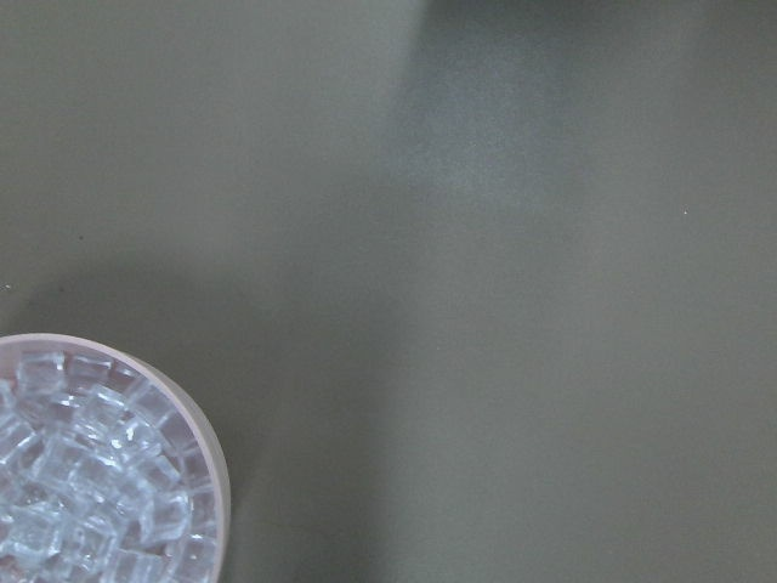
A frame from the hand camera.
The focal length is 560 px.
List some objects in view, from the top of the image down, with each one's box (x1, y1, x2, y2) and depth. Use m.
1. white round bowl: [0, 333, 231, 583], 0.306 m
2. clear plastic cube: [16, 351, 66, 394], 0.326 m
3. clear plastic cube: [67, 355, 113, 384], 0.326 m
4. clear plastic cube: [106, 362, 144, 398], 0.327 m
5. clear plastic cube: [0, 379, 17, 413], 0.329 m
6. clear plastic cube: [127, 383, 175, 426], 0.307 m
7. clear plastic cube: [74, 385, 126, 438], 0.328 m
8. clear plastic cube: [160, 412, 195, 452], 0.317 m
9. clear plastic cube: [0, 414, 39, 465], 0.328 m
10. clear plastic cube: [109, 415, 163, 463], 0.324 m
11. clear plastic cube: [32, 434, 91, 488], 0.326 m
12. clear plastic cube: [180, 447, 210, 489], 0.327 m
13. clear plastic cube: [136, 454, 181, 491], 0.326 m
14. clear plastic cube: [70, 454, 124, 502], 0.324 m
15. clear plastic cube: [189, 488, 215, 534], 0.326 m
16. clear plastic cube: [140, 491, 191, 547], 0.322 m
17. clear plastic cube: [4, 505, 62, 568], 0.316 m
18. clear plastic cube: [61, 516, 119, 573], 0.319 m

